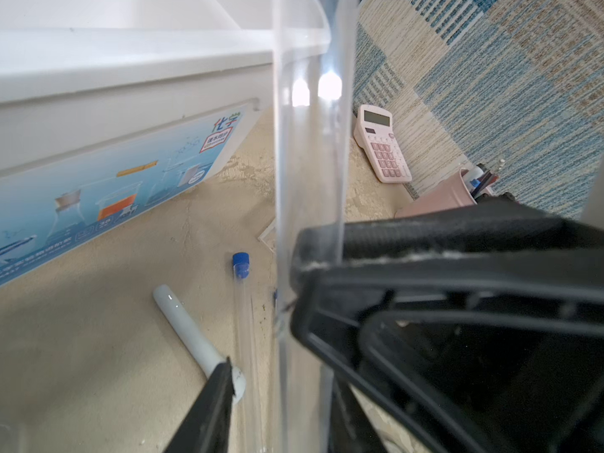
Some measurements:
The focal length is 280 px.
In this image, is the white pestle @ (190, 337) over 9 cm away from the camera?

Yes.

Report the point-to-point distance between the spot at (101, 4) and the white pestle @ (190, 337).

Around 30.9 cm, point to point.

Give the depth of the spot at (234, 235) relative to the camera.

Somewhere near 28.3 cm.

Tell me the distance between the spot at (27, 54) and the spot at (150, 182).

It comes to 13.0 cm.

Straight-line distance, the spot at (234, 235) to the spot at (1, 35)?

22.9 cm or so.

